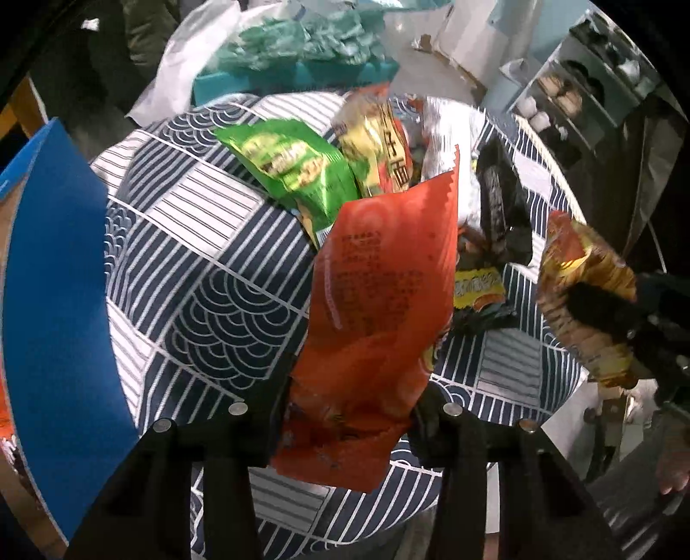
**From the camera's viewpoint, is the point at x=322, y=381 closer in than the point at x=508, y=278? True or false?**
true

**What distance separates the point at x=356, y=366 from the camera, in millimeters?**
82

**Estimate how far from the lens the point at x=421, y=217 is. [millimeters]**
77

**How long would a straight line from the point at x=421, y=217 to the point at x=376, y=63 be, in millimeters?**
411

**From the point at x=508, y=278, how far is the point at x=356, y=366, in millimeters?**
224

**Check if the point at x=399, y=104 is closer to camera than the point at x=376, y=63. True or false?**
true

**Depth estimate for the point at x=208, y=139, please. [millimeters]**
189

